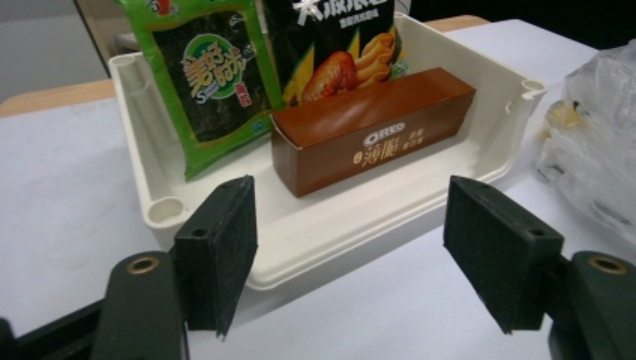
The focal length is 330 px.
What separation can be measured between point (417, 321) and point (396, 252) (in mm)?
49

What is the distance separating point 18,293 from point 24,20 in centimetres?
125.9

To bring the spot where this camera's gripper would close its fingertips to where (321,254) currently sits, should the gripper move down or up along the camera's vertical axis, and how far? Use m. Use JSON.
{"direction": "down", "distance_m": 0.037}

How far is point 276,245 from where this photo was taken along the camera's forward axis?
0.761ft

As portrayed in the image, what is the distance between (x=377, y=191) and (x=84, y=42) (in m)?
1.34

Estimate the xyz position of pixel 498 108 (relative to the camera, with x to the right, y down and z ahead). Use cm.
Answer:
(15.8, -6.3, 28.5)

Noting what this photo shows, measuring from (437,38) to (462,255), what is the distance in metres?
0.29

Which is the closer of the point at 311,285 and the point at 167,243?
the point at 167,243

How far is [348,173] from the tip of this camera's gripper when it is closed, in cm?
16.3

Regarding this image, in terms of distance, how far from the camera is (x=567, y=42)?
528 mm

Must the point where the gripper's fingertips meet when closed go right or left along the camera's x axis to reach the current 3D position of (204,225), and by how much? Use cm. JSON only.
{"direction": "left", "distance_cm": 3.6}

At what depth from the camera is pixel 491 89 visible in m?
0.29

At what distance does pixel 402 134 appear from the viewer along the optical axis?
0.28 meters

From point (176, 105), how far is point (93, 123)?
144mm

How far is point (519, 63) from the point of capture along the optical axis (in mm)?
465

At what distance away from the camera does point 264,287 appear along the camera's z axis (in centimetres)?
18.5

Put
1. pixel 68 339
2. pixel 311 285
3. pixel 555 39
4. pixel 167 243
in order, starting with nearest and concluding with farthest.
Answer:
pixel 68 339 → pixel 167 243 → pixel 311 285 → pixel 555 39

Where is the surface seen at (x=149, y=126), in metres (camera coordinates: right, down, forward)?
(-0.148, -0.047, 0.283)

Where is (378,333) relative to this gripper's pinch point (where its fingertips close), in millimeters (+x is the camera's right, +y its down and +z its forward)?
(26, 83, 78)

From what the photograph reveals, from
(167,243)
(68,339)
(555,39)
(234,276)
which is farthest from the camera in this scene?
(555,39)

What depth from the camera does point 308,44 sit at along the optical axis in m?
0.26

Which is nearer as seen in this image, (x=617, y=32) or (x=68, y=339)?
(x=68, y=339)

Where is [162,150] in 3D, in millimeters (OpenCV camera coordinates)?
(-141, -27, 293)

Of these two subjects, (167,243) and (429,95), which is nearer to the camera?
(167,243)

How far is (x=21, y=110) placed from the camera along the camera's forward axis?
1.191 ft

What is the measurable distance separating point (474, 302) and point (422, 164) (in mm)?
130

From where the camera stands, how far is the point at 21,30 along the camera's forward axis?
3.417 feet
